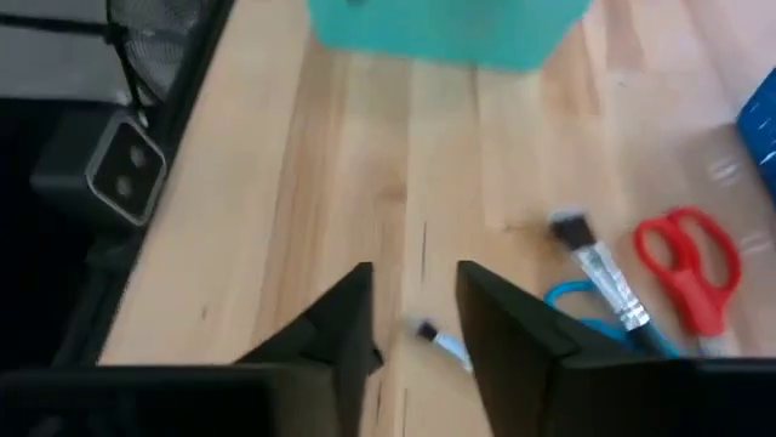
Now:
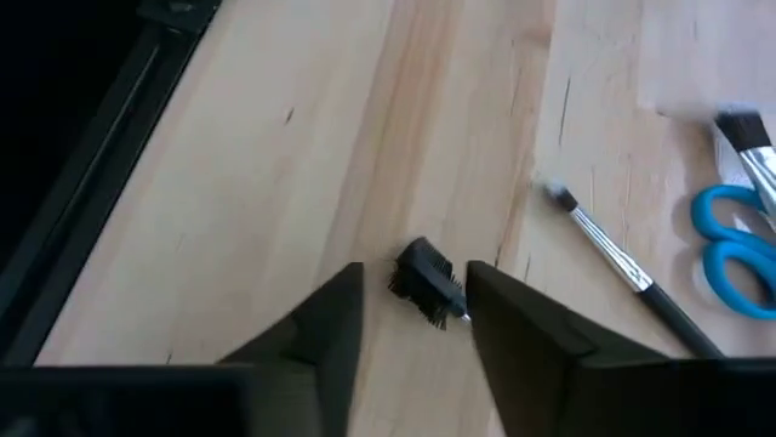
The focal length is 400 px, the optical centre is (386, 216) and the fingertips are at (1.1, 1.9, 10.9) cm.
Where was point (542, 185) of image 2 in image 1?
[410, 320]
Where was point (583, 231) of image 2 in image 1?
[448, 352]
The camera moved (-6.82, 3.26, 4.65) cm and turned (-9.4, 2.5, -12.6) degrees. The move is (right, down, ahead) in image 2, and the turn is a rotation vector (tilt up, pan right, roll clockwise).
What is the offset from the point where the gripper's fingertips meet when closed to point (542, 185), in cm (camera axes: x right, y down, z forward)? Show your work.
Match in image 1: (410, 320)
Lens distortion: small
Corrected for the turn = (410, 320) rotated by (9.4, -2.5, 12.6) degrees = (377, 253)
Shift in x = 377 - 542 = -165 px
Pixels from centre = 377 - 386 = -9 px
Depth = (focal length · move right - pixels from centre · move ahead) / shift = (400 · (-6.82) - (-9) · 4.65) / (-165) = (-2728 - (-41.85)) / (-165) = -2686.15 / (-165) = 16.3 cm
Right of the camera = (x - centre x) · depth / focal length = (542 - 386) · 16.3 / 400 = 6.4 cm
Down from the camera = (y - centre y) · depth / focal length = (185 - 216) · 16.3 / 400 = -1.3 cm
From the fingertips = (right, down, depth) - fingertips = (6.4, -1.3, 16.3) - (1.1, 1.9, 10.9) = (5.3, -3.2, 5.4) cm
Between the fingers? no
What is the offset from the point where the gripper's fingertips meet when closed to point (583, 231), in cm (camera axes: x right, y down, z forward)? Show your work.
Match in image 1: (448, 352)
Lens distortion: small
Corrected for the turn = (448, 352) rotated by (9.4, -2.5, 12.6) degrees = (405, 290)
Shift in x = 405 - 583 = -178 px
Pixels from centre = 405 - 386 = 19 px
Depth = (focal length · move right - pixels from centre · move ahead) / shift = (400 · (-6.82) - 19 · 4.65) / (-178) = (-2728 - 88.35) / (-178) = -2816.35 / (-178) = 15.8 cm
Right of the camera = (x - centre x) · depth / focal length = (583 - 386) · 15.8 / 400 = 7.8 cm
Down from the camera = (y - centre y) · depth / focal length = (231 - 216) · 15.8 / 400 = 0.6 cm
From the fingertips = (right, down, depth) - fingertips = (7.8, 0.6, 15.8) - (1.1, 1.9, 10.9) = (6.7, -1.3, 4.9) cm
Between the fingers? no
